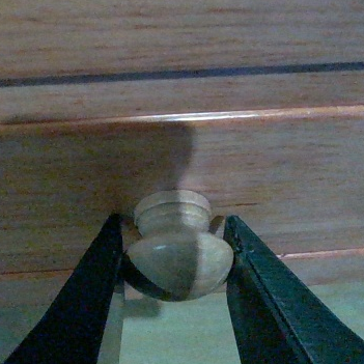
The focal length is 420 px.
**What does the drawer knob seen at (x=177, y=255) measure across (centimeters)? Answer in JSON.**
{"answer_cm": 1.9}

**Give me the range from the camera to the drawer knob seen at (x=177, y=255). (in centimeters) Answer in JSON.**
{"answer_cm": 8.3}

